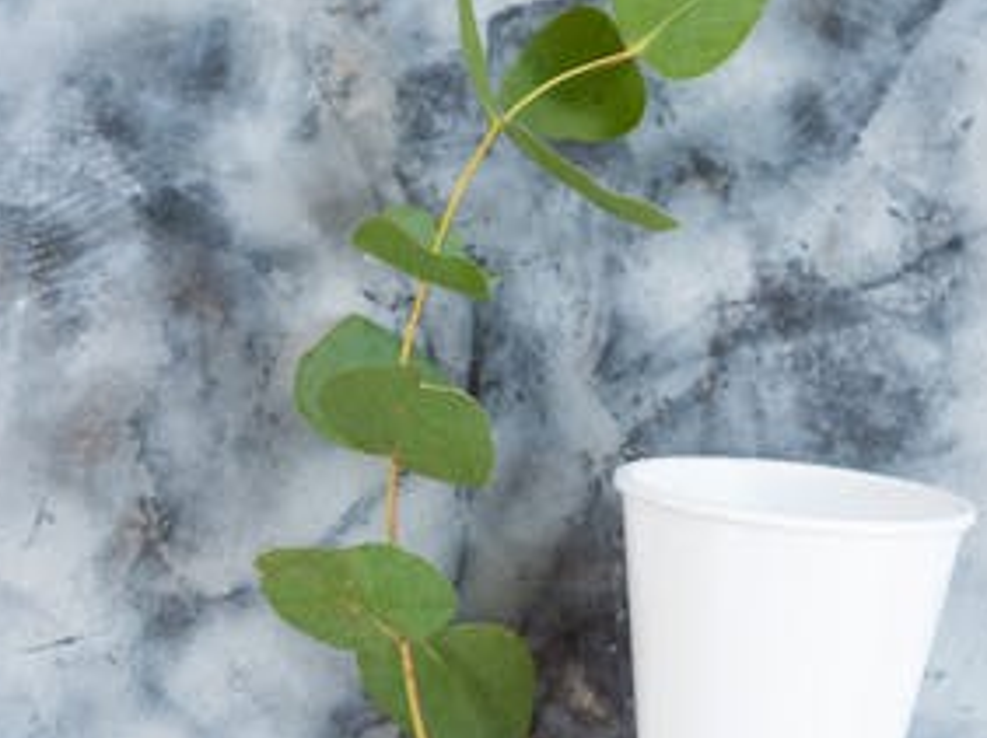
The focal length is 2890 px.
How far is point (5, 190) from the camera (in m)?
0.62
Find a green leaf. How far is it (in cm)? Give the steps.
Location: (358, 596)
Edge pixels: (260, 578), (456, 606)
Apparent size = √((456 - 260)² + (606 - 578)²) = 198 px
Actual size ≈ 4.0 cm
Depth = focal length × actual size / apparent size = 2890 × 4.0 / 198 = 58.4 cm
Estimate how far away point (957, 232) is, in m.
0.64
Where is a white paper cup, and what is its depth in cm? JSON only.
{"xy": [775, 680], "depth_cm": 57.5}
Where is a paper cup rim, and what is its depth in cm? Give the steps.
Location: (792, 494)
Edge pixels: (617, 477), (974, 515)
Apparent size = √((974 - 617)² + (515 - 477)²) = 359 px
Actual size ≈ 7.8 cm
Depth = focal length × actual size / apparent size = 2890 × 7.8 / 359 = 62.8 cm
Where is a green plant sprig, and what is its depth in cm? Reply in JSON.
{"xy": [456, 445], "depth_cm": 58.5}
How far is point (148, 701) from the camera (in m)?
0.63
